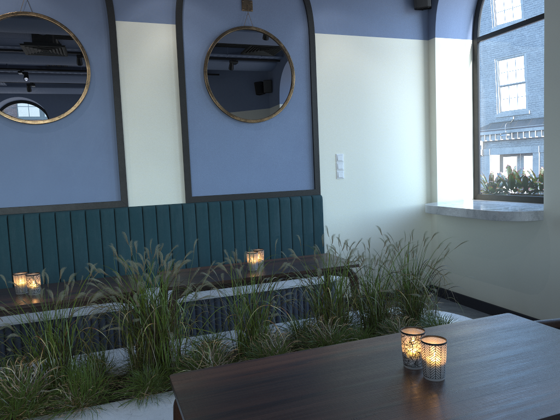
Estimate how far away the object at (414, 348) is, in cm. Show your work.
Edges: (413, 326), (409, 369)
True size ≈ 13.8 cm
Apparent size = √((413 - 409)² + (369 - 326)²) = 43 px
Focal length ≈ 480 px
Distance = focal length · true size / apparent size = 480 · 13.8 / 43 = 154.0 cm
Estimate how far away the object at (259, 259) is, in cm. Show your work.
Edges: (257, 248), (262, 264)
True size ≈ 11.5 cm
Apparent size = √((262 - 257)² + (264 - 248)²) = 17 px
Distance = focal length · true size / apparent size = 480 · 11.5 / 17 = 324.7 cm
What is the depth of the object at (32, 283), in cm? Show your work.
Edges: (33, 272), (33, 294)
True size ≈ 12.6 cm
Apparent size = 294 - 272 = 22 px
Distance = focal length · true size / apparent size = 480 · 12.6 / 22 = 274.9 cm
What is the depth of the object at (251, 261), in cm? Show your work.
Edges: (252, 250), (254, 271)
True size ≈ 13.7 cm
Apparent size = √((254 - 252)² + (271 - 250)²) = 21 px
Distance = focal length · true size / apparent size = 480 · 13.7 / 21 = 313.1 cm
